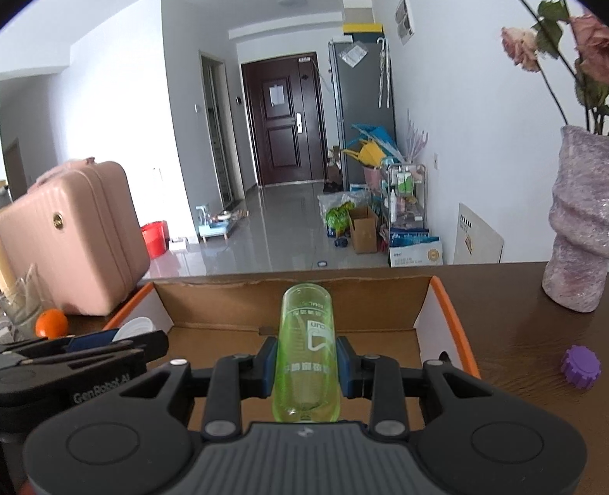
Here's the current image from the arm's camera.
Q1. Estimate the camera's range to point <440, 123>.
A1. Close to 136 centimetres.

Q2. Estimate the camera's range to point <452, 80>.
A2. Close to 108 centimetres.

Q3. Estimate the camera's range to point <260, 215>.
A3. Close to 339 centimetres.

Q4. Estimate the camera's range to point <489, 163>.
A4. Close to 90 centimetres.

